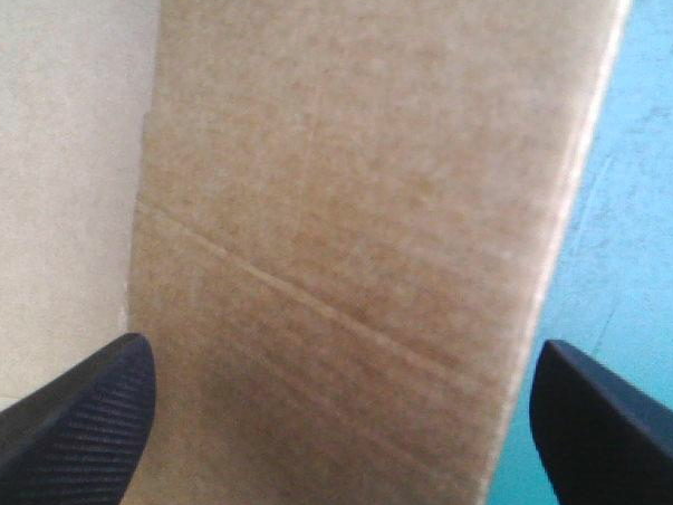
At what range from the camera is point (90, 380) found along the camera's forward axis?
97 millimetres

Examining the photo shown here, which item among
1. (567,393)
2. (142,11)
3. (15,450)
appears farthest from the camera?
(142,11)

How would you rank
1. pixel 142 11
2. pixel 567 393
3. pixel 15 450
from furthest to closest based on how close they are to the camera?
pixel 142 11 > pixel 567 393 > pixel 15 450

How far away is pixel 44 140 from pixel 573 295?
7.13 inches

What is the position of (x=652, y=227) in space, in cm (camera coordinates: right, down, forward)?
(10.4, -0.8, 18.2)

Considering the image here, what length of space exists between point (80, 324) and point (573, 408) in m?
0.16

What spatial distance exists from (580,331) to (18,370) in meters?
0.20

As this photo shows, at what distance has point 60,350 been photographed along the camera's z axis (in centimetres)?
19.4

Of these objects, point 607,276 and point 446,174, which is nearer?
point 446,174

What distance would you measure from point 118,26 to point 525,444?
0.641 ft

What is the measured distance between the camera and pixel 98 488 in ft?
0.33

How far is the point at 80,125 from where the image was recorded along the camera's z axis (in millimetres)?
176

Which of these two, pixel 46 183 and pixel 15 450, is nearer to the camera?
pixel 15 450

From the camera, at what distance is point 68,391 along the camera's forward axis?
0.305ft

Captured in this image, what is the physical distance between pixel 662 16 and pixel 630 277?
0.272 feet

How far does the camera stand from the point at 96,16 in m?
0.17

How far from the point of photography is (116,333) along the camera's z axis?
193mm

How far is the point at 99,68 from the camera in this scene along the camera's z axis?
0.564 feet

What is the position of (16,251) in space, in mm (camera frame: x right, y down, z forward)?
(-107, 0, 186)

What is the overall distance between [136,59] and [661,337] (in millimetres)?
196

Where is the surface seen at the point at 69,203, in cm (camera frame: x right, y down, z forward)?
(-8.8, -1.6, 18.2)

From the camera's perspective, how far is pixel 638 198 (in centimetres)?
18.0

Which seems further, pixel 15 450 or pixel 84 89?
pixel 84 89
